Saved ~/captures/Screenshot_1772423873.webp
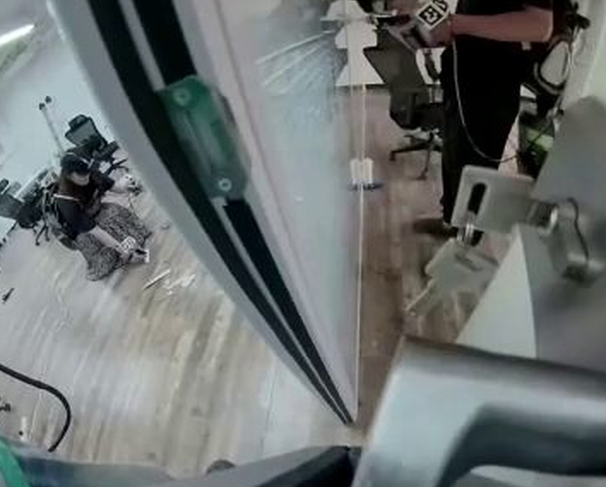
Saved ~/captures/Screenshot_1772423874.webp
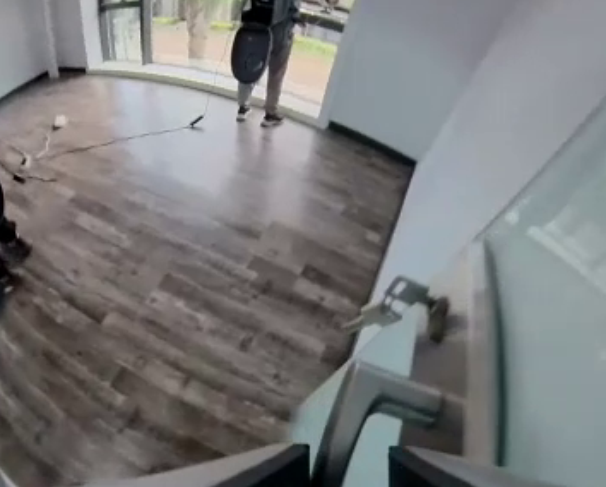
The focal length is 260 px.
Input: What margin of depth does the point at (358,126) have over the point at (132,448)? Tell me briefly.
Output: Roughly 1.69m farther from the camera.
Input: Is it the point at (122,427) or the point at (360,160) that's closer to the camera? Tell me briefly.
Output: The point at (122,427) is nearer.
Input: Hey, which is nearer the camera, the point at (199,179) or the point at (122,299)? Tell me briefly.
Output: I'd say the point at (122,299).
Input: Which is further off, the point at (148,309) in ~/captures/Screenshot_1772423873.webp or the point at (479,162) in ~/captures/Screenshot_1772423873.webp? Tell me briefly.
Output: the point at (148,309) in ~/captures/Screenshot_1772423873.webp
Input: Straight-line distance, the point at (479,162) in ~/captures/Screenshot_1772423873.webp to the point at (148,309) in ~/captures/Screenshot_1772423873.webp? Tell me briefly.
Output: Roughly 1.84m in a straight line.
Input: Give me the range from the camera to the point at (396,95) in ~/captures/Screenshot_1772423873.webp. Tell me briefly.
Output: Roughly 1.85m.
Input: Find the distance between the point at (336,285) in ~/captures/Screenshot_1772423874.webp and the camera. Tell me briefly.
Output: Depth: 1.44m.
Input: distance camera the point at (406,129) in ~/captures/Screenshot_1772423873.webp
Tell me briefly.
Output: Looks like 1.88m.
